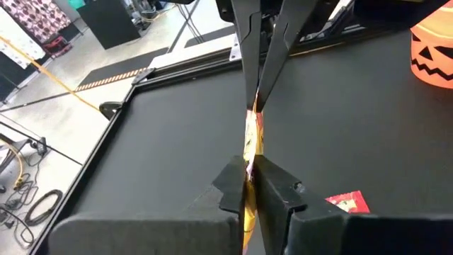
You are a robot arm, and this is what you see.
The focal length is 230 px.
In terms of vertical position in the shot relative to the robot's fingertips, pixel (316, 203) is further down.
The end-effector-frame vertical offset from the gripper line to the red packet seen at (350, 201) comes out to 11.1 cm down.
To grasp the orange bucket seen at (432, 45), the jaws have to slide right.
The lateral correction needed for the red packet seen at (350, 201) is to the right.
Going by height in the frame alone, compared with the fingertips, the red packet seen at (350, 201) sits lower.
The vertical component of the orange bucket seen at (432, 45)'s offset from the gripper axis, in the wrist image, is 5.7 cm up.
